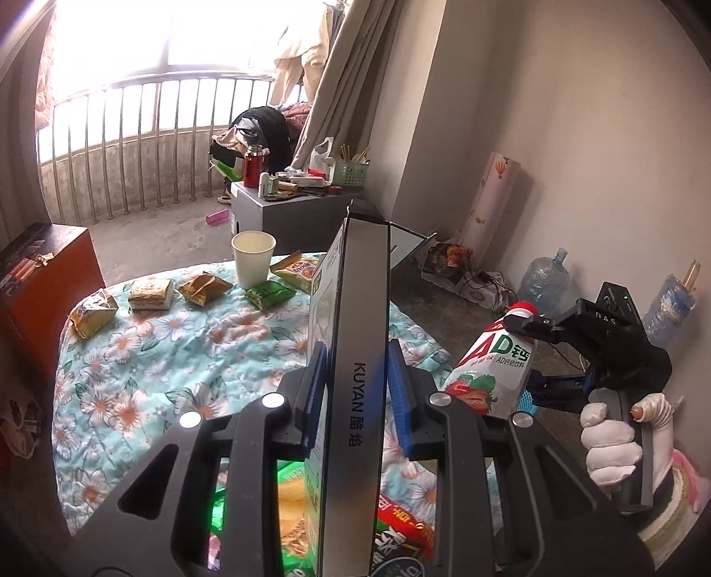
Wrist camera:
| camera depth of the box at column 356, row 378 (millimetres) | 108 |
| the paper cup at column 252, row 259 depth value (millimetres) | 415 |
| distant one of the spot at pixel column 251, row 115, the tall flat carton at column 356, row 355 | spot at pixel column 251, row 115 |
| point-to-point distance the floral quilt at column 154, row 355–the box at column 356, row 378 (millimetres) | 337 |
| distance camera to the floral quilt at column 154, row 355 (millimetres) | 295 |
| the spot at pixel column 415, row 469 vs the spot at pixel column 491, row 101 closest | spot at pixel column 415, row 469 |
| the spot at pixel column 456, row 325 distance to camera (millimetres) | 1294 |
